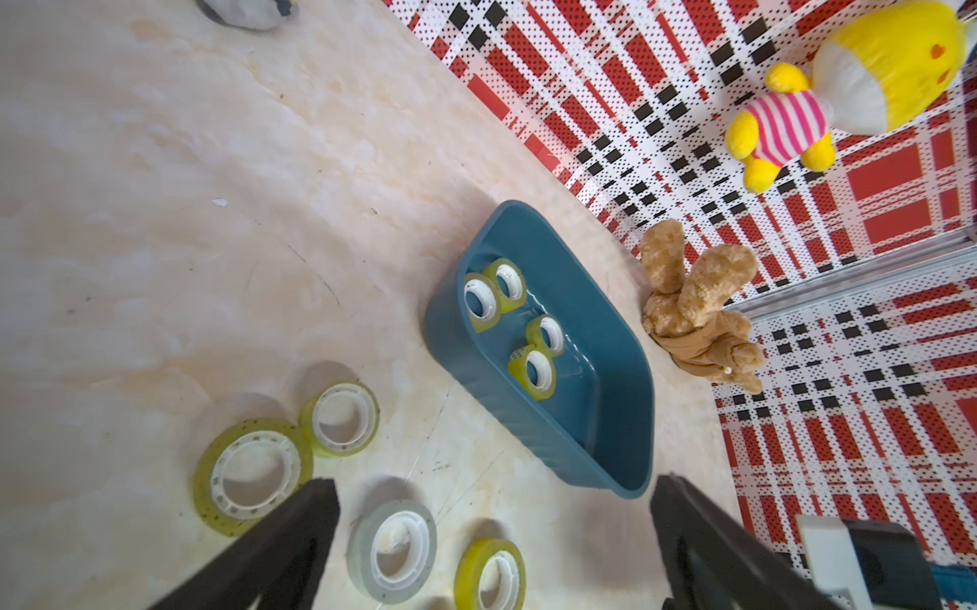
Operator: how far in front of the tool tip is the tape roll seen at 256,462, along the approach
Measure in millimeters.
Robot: 59
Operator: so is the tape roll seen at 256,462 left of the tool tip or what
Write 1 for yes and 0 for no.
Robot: 1
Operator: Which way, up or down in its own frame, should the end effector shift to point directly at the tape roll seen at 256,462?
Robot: down
